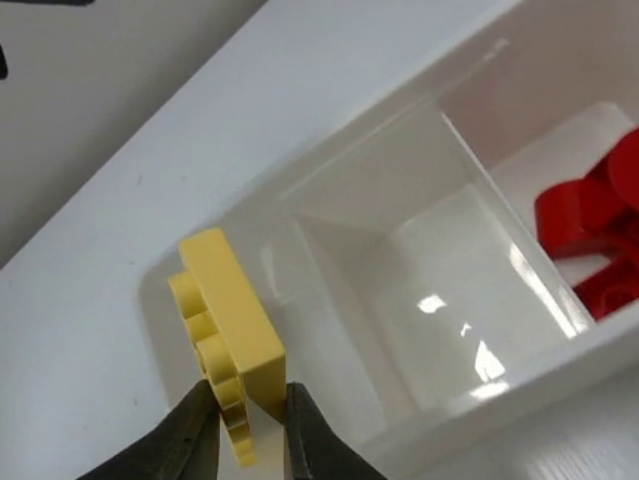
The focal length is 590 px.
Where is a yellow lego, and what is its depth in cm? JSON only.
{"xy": [239, 352], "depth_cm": 11.3}
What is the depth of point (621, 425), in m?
0.25
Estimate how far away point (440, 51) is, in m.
0.25
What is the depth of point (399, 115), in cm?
26.3
